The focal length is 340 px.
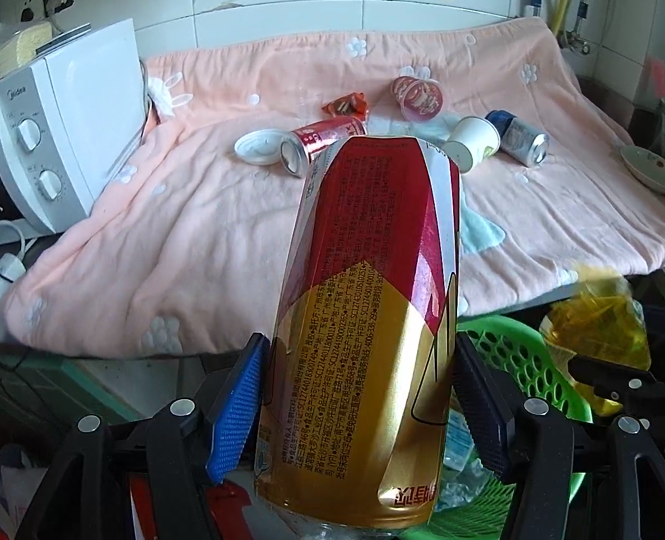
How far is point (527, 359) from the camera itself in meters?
0.355

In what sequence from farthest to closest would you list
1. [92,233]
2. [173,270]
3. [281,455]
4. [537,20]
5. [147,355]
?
[537,20] > [92,233] > [173,270] > [147,355] > [281,455]

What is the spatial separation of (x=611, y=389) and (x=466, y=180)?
0.373m

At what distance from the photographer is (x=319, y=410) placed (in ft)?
0.294

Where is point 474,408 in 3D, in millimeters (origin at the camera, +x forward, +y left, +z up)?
(86, -39, -40)

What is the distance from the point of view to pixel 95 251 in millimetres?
350

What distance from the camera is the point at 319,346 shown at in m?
0.097

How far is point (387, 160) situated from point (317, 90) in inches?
22.29

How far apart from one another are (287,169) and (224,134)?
0.627 ft

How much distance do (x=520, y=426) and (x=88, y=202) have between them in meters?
0.490

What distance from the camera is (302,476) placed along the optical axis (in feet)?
0.274

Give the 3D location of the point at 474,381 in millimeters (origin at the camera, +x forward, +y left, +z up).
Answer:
(88, -40, -32)

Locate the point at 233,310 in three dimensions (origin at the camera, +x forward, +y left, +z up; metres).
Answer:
(0.291, 0.087, -0.035)

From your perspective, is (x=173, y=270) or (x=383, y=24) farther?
(x=383, y=24)

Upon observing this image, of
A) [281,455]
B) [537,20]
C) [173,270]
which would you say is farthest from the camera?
[537,20]

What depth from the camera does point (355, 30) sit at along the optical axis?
543mm

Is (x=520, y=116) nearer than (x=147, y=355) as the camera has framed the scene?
No

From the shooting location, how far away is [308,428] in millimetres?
89

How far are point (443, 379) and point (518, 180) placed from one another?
452 mm

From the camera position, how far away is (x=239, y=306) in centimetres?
29.4

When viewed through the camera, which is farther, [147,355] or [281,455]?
[147,355]

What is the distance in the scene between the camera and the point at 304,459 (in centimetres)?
8.5

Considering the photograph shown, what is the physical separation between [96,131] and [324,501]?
504mm
